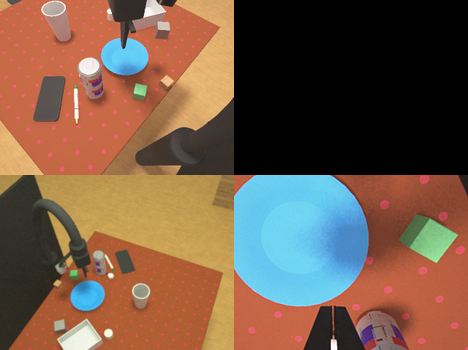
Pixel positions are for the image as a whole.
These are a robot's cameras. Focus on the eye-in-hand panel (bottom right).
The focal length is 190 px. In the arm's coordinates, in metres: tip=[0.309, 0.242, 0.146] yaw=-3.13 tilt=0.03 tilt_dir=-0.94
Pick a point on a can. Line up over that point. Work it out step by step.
Can: at (386, 346)
Spot straight below the gripper: (332, 258)
Error right in the image ~ 0.055 m
Error up in the image ~ -0.070 m
Image right, in the arm's axes = (cos(yaw), sin(yaw)) = (cos(-3.13), sin(-3.13)) = (-1.000, -0.012)
Image up, in the arm's axes = (-sin(yaw), cos(yaw)) = (0.012, -1.000)
Move = error right * image right + error up * image up = 0.055 * (-1.000, -0.012) + (-0.070) * (0.012, -1.000) = (-0.056, 0.069) m
New position = tip + move = (0.309, 0.242) + (-0.056, 0.069) = (0.253, 0.311) m
Distance to move = sqrt((-0.056)**2 + 0.069**2) = 0.089 m
Lined up already (within 0.02 m)? 0.089 >= 0.02, so no
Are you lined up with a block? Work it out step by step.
Block: at (428, 237)
Spot straight below the gripper: (332, 258)
Error right in the image ~ 0.092 m
Error up in the image ~ 0.035 m
Image right, in the arm's axes = (cos(yaw), sin(yaw)) = (cos(-3.13), sin(-3.13)) = (-1.000, -0.012)
Image up, in the arm's axes = (-sin(yaw), cos(yaw)) = (0.012, -1.000)
Move = error right * image right + error up * image up = 0.092 * (-1.000, -0.012) + 0.035 * (0.012, -1.000) = (-0.092, -0.036) m
New position = tip + move = (0.309, 0.242) + (-0.092, -0.036) = (0.217, 0.206) m
Distance to move = sqrt((-0.092)**2 + (-0.036)**2) = 0.099 m
Lined up (within 0.02 m)? 0.099 >= 0.02, so no
